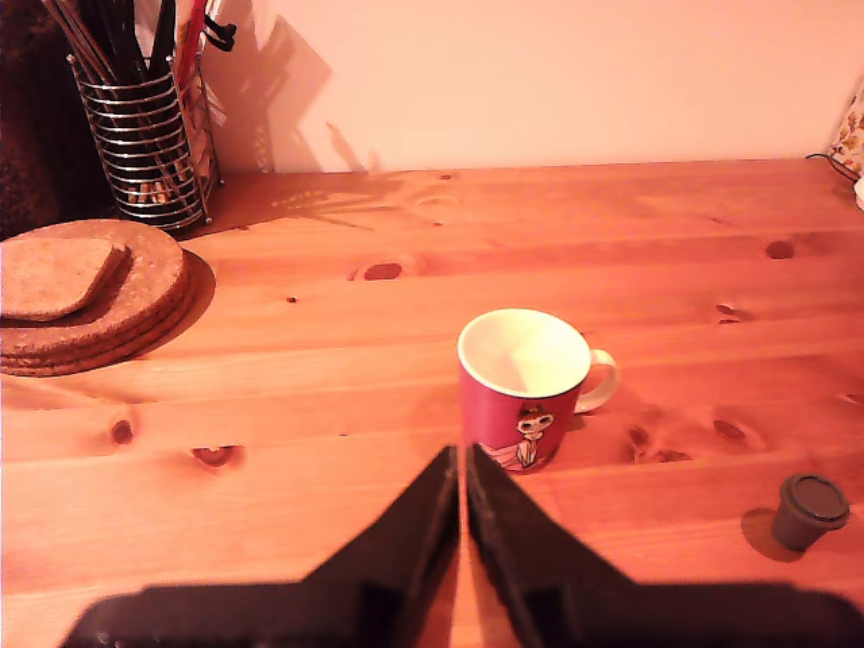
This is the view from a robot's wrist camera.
How wide does the cup @ (527, 361) measure, in mm? Tell me briefly.

My estimate is 87 mm.

